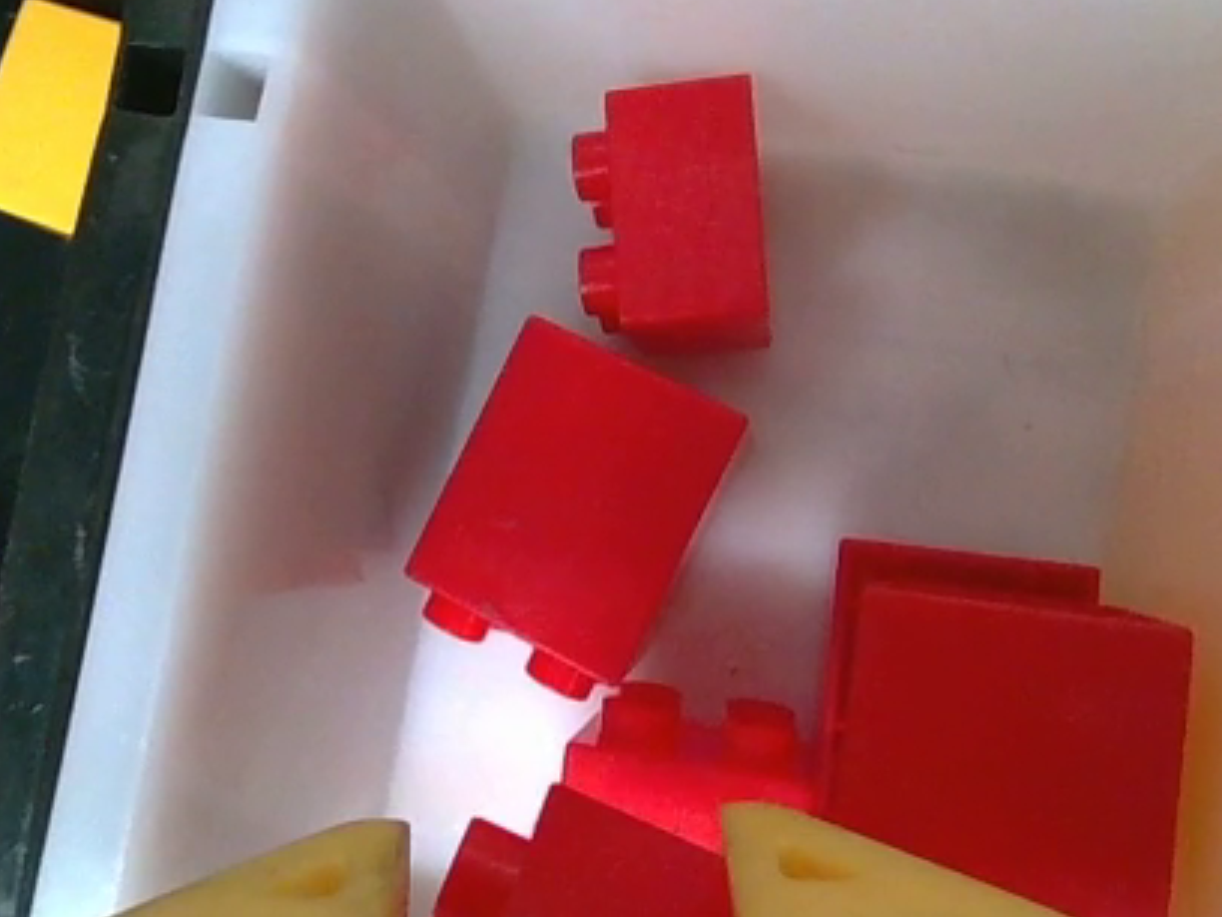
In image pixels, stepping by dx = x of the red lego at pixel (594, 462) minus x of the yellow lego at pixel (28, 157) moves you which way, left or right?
Right.
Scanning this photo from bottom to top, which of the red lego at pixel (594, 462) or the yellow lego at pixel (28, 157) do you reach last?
The yellow lego.
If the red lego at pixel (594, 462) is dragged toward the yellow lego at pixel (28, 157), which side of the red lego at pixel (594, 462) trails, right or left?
Right.
